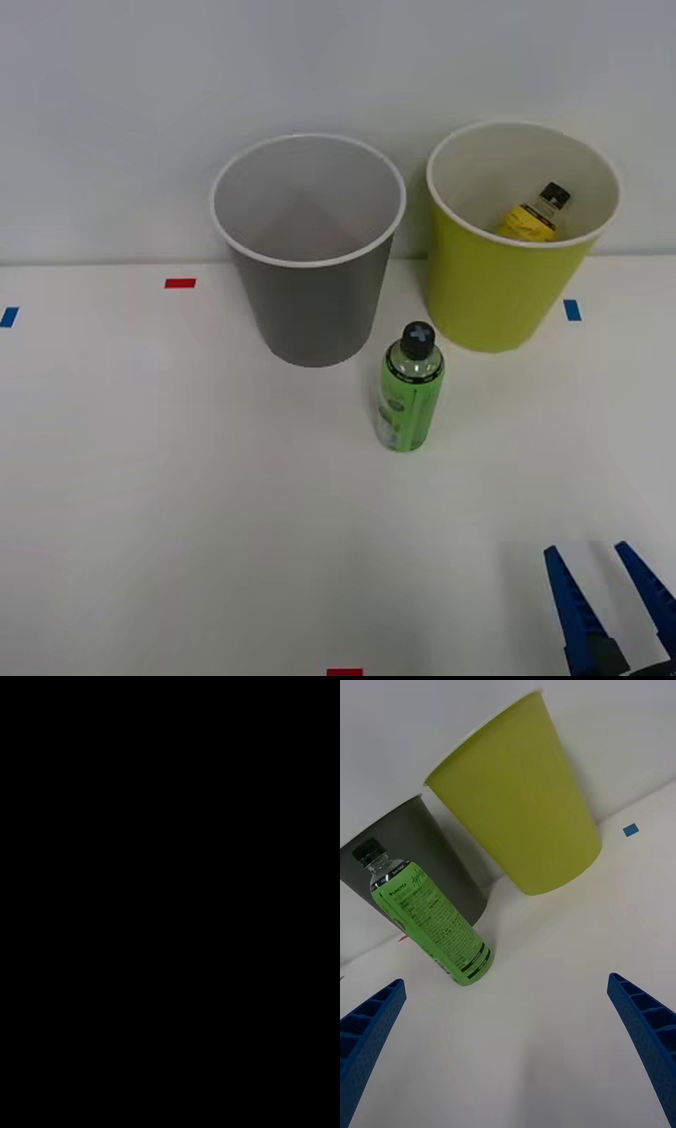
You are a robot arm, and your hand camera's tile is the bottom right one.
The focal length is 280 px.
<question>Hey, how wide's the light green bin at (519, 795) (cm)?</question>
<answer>Approx. 23.5 centimeters.</answer>
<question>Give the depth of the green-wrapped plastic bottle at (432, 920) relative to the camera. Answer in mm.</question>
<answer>Approx. 311 millimeters.</answer>
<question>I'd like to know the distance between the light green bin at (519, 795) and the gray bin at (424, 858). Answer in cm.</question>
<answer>Approx. 18.3 centimeters.</answer>
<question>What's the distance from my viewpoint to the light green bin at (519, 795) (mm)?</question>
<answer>Approx. 347 millimeters.</answer>
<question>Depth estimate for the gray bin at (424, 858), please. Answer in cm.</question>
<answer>Approx. 43.6 centimeters.</answer>
